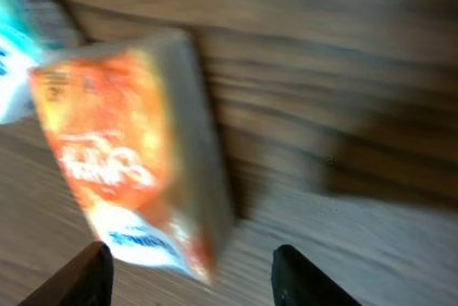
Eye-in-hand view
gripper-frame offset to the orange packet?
left 21 mm; up 40 mm; forward 20 mm
